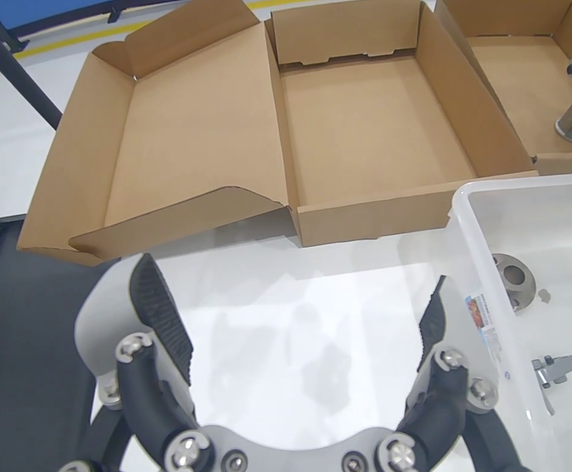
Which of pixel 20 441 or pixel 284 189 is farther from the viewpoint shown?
pixel 20 441

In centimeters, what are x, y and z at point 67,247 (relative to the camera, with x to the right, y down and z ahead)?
(-20.8, 1.0, 26.3)

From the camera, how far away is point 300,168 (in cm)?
34.2

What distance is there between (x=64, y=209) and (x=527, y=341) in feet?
1.473

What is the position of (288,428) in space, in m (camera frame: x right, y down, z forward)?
(0.002, 0.156, 0.217)

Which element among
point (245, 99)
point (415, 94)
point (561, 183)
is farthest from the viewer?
point (415, 94)

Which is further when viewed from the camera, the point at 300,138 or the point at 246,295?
the point at 300,138

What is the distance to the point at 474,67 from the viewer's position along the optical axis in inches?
12.50

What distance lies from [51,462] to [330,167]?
0.510 meters

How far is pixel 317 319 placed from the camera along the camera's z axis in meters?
0.257

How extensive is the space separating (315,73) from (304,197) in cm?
20.7

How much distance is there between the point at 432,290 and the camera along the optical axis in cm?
26.2

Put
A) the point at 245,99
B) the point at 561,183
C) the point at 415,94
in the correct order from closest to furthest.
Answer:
the point at 561,183, the point at 245,99, the point at 415,94

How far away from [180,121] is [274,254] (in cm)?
20.3

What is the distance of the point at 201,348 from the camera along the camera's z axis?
0.832 feet

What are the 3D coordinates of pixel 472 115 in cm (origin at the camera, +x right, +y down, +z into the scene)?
(19.6, -12.6, 31.2)

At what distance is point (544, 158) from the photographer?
0.778 feet

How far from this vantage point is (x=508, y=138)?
266 millimetres

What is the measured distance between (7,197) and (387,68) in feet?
3.894

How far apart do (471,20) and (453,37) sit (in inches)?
4.56

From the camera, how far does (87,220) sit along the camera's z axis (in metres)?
0.293

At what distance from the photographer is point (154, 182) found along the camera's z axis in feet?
1.051

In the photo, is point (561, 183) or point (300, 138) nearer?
point (561, 183)
